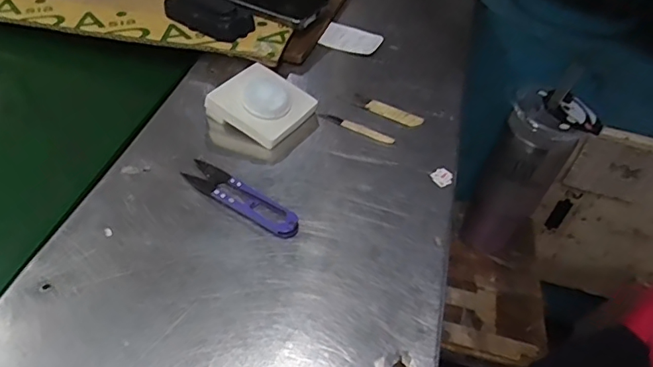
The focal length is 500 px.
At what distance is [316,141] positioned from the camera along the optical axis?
476 millimetres

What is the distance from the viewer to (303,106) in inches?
19.33

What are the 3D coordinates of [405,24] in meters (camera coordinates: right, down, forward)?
(0.103, -0.206, 0.646)

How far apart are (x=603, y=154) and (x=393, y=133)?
1.451 feet

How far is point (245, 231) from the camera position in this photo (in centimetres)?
39.7

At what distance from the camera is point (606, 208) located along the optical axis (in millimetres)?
828

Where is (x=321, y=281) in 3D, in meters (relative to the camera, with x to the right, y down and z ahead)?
(-0.004, 0.073, 0.371)

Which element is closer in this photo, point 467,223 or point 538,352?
point 538,352

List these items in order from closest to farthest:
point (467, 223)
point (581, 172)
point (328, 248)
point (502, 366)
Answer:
point (328, 248) < point (502, 366) < point (467, 223) < point (581, 172)

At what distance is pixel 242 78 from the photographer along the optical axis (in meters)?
0.477

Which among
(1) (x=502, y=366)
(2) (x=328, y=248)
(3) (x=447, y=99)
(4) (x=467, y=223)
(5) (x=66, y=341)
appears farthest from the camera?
(4) (x=467, y=223)

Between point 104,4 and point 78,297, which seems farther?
point 104,4

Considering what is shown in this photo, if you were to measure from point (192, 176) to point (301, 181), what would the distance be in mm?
95

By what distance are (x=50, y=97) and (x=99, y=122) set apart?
6.2 centimetres

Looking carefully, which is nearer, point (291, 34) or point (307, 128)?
point (307, 128)

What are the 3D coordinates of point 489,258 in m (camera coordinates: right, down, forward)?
(0.242, 0.111, 0.743)

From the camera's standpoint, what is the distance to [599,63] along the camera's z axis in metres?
0.698

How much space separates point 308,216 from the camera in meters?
0.414

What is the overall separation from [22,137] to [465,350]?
1.843 ft

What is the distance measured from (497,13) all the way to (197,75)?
0.474m

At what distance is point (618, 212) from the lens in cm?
82.7

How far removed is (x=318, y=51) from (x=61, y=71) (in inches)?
11.08

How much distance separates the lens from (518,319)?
678 millimetres
